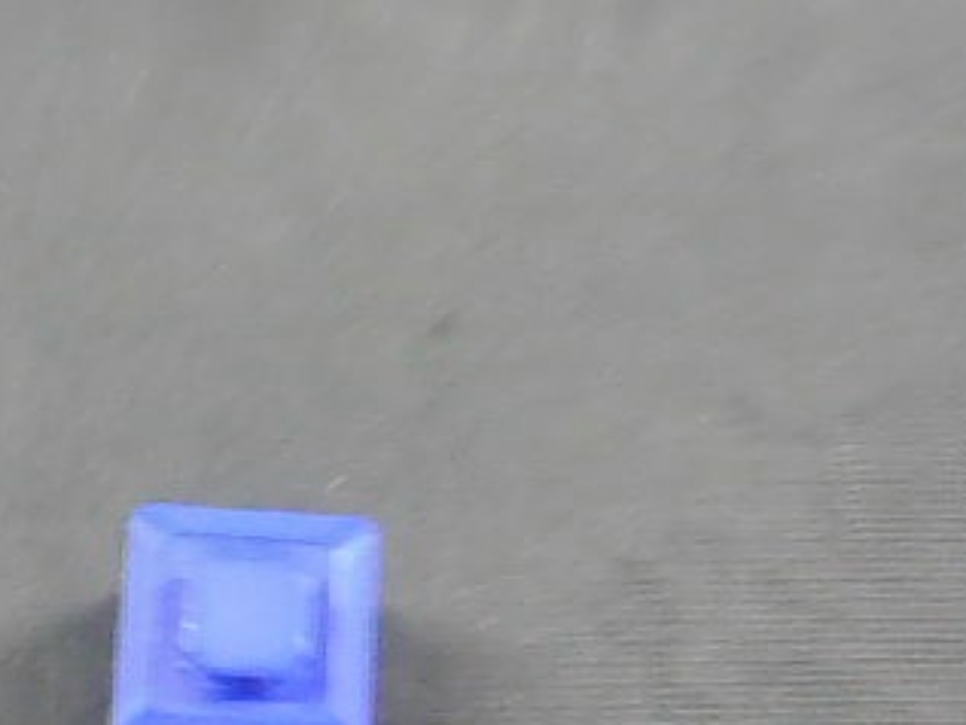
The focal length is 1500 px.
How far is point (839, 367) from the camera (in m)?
0.391
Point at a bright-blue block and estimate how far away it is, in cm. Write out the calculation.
Location: (245, 653)
Endpoints: (116, 640), (375, 655)
Apparent span = √((375 − 116)² + (655 − 640)²) = 259 px
Real span ≈ 4.9 cm
Distance = focal length × real span ÷ apparent span = 1500 × 4.9 ÷ 259 = 28.4 cm
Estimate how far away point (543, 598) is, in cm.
36.7
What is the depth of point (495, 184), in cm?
39.6
